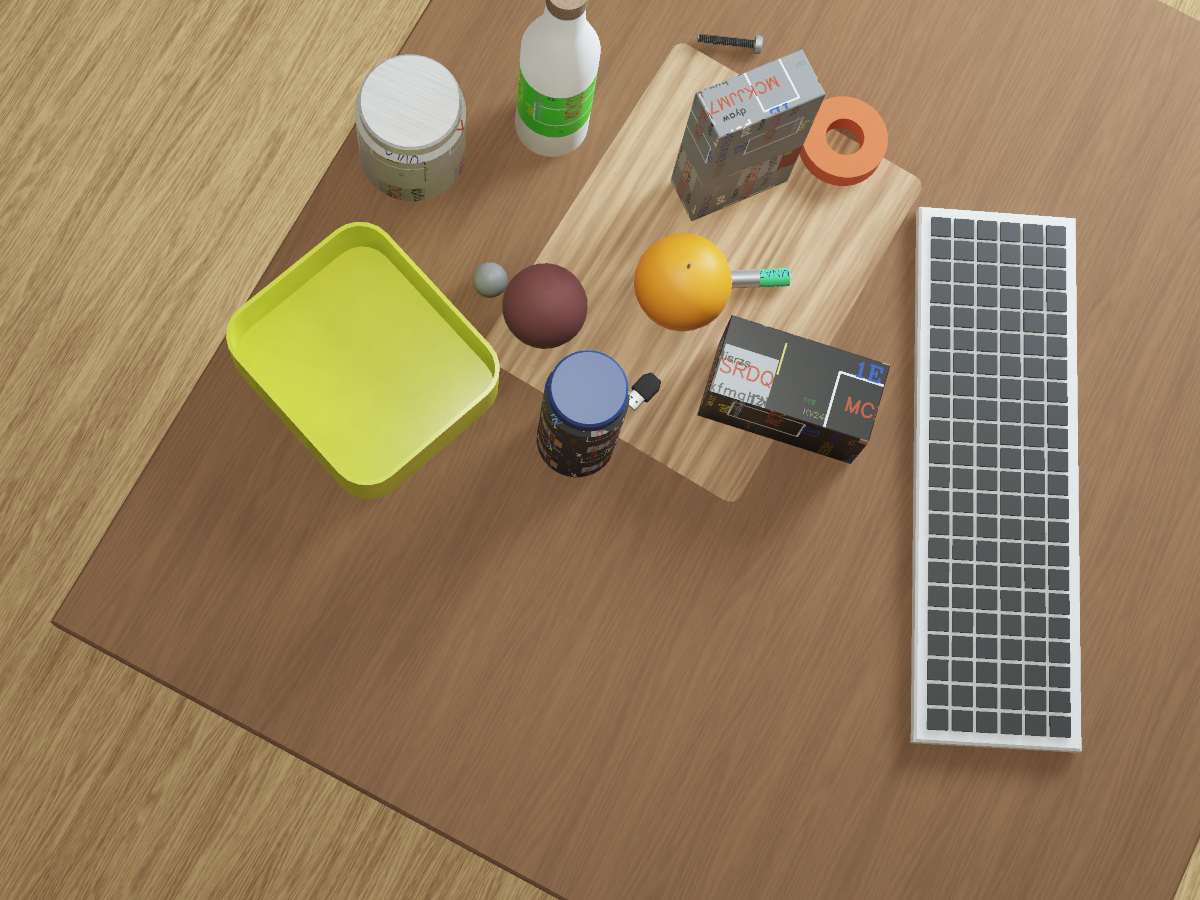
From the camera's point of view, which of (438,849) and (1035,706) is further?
(438,849)

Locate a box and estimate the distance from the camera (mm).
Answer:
[793,390], 1490 mm

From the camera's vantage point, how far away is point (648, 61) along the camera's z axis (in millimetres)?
1625

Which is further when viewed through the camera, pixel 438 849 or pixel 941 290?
pixel 438 849

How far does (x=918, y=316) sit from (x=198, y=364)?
108.3 centimetres

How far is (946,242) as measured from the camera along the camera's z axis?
158.7 centimetres

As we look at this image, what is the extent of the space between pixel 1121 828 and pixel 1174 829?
0.136ft

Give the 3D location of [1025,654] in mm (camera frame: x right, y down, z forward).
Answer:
(328, 157, 1510)

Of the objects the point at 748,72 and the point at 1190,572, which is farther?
the point at 1190,572

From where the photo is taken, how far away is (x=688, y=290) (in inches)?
59.32

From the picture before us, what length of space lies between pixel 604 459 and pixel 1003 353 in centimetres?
33.8

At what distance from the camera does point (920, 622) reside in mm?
1512

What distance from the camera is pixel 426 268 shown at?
1.567 meters

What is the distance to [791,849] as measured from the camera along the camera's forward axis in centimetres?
147.7

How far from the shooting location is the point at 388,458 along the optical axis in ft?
5.000

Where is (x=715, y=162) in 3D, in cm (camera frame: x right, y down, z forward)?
(8.7, -21.6, 147.6)

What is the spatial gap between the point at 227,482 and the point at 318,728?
0.667 ft

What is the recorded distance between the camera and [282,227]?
241.5 cm
